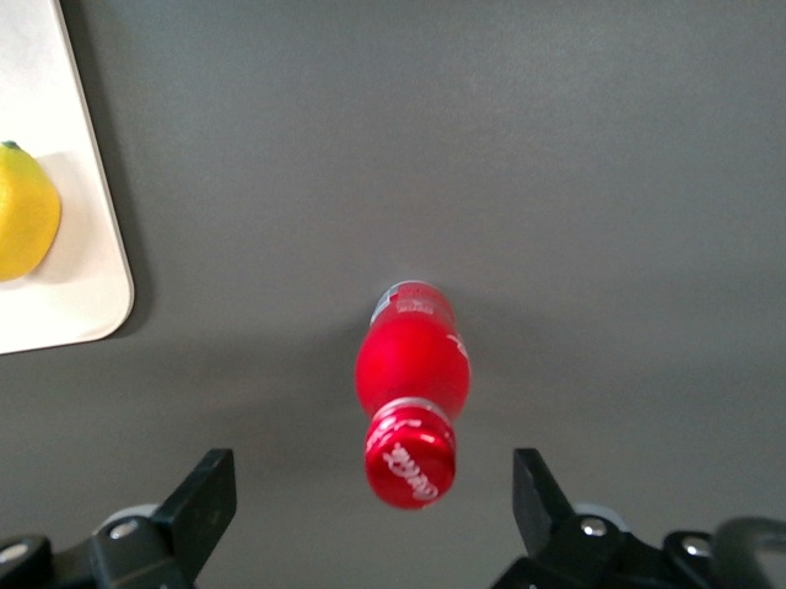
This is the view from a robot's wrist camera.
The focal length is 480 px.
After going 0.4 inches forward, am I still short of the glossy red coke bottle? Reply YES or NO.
YES
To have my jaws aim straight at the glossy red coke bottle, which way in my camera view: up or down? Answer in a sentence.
That's a move up.
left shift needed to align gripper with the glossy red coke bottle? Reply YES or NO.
NO
